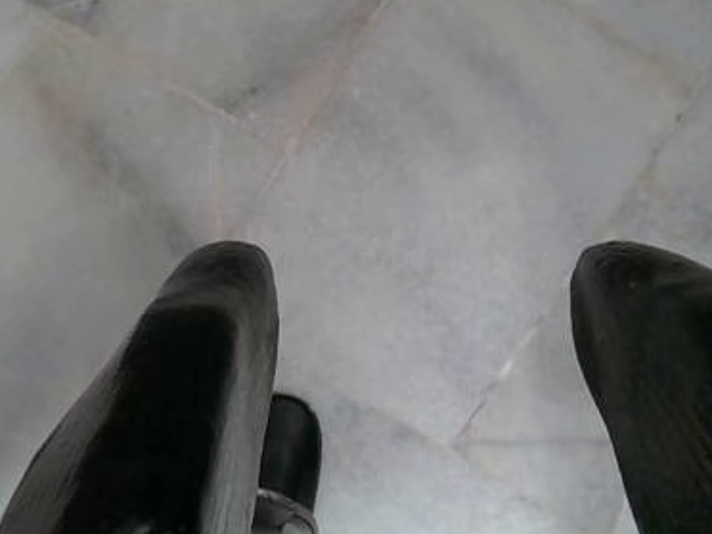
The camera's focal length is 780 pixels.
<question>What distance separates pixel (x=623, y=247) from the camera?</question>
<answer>The depth is 9.6 centimetres.</answer>
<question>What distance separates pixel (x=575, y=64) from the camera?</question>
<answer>The depth is 67.8 centimetres.</answer>
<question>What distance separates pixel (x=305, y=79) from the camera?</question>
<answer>The depth is 67.1 centimetres.</answer>
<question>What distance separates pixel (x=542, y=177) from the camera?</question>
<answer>The depth is 66.6 centimetres.</answer>
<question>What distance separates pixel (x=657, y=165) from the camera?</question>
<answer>The depth is 67.1 centimetres.</answer>
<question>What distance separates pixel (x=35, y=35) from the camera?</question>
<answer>The depth is 67.2 centimetres.</answer>
